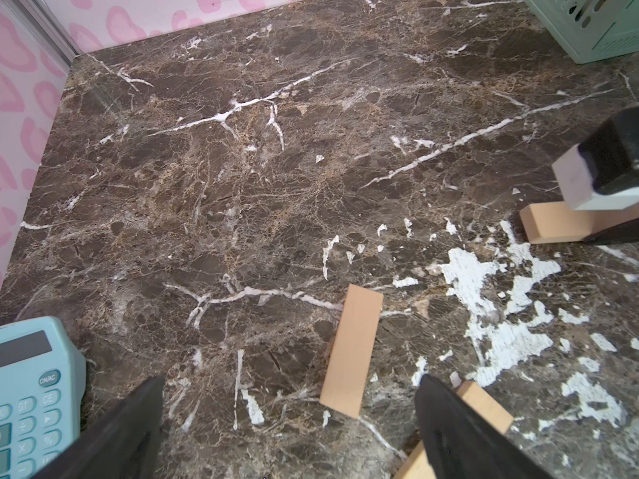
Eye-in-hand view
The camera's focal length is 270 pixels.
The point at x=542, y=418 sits 204 mm from the camera.
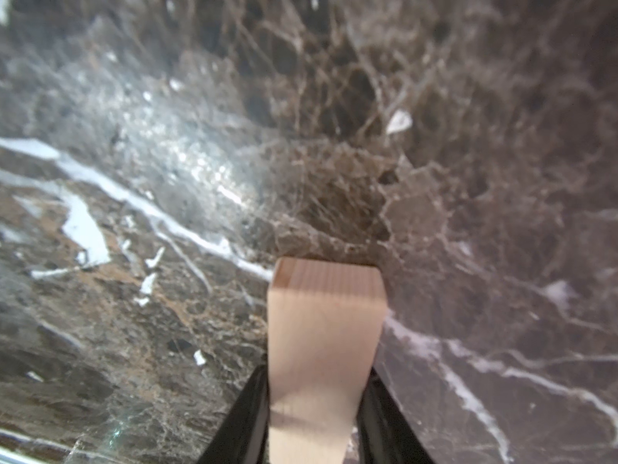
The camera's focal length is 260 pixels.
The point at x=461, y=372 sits 93 mm from the camera.
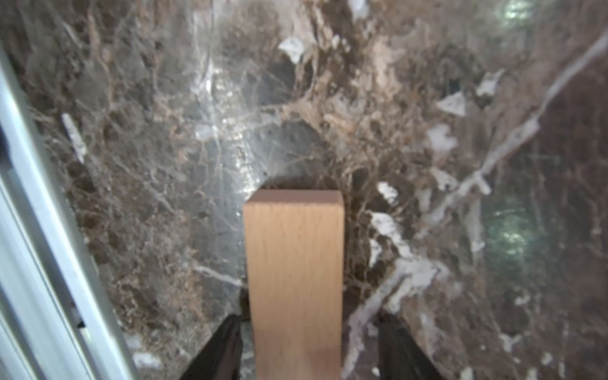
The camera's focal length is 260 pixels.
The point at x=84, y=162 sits 92 mm from the camera.
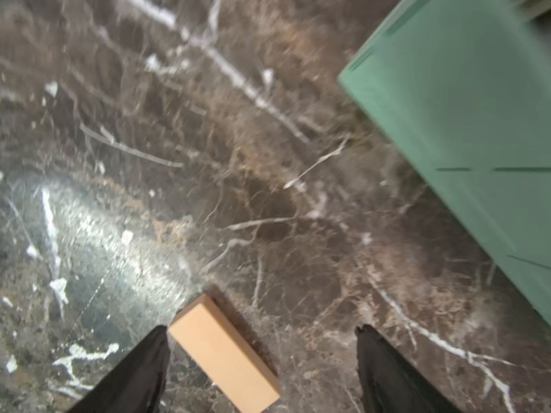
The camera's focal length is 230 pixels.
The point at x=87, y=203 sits 145 mm from the camera.
